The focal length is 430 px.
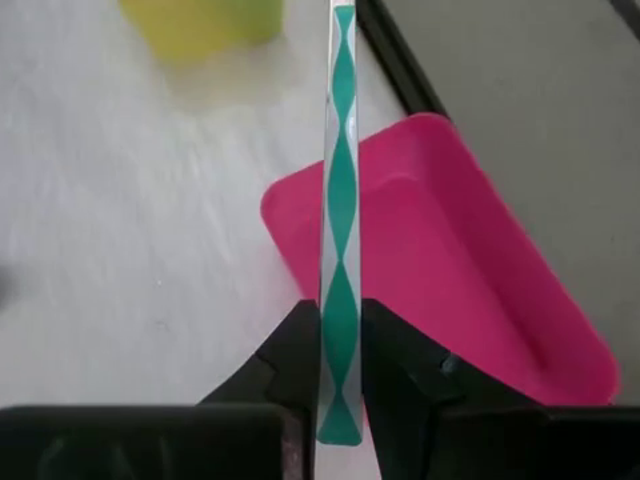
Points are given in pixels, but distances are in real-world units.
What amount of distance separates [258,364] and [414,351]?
0.028m

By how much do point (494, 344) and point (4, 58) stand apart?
0.454 m

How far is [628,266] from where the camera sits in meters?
1.189

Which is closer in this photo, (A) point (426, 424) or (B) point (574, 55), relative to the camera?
(A) point (426, 424)

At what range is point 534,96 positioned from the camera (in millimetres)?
1331

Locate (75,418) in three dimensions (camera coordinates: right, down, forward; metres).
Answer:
(-0.020, 0.014, 0.033)

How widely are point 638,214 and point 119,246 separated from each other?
137.5 centimetres

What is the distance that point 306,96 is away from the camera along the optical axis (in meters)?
0.346

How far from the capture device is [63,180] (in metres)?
0.324

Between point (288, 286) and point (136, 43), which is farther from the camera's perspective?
point (136, 43)

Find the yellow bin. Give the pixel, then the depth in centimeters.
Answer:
(204, 24), 32.1 centimeters

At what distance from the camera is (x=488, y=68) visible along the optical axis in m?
1.359

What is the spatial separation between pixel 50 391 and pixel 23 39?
0.988 feet

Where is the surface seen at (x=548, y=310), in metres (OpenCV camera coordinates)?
(0.130, 0.040, 0.253)

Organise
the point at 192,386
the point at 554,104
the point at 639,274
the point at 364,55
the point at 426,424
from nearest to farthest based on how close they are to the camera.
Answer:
1. the point at 426,424
2. the point at 192,386
3. the point at 364,55
4. the point at 639,274
5. the point at 554,104

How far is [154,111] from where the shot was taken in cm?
34.1

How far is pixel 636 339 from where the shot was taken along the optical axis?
1134 mm

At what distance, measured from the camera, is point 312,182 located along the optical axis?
0.269 m
